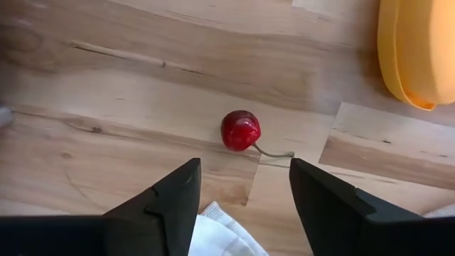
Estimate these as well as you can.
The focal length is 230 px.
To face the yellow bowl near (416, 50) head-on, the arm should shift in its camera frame up.
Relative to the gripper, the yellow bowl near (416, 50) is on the right.
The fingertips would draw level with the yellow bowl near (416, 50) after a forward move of 0.020m.
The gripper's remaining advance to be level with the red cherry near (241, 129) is 0.030m.
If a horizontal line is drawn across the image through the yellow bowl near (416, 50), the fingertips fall below it.
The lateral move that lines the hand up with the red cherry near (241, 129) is 0.003m left.
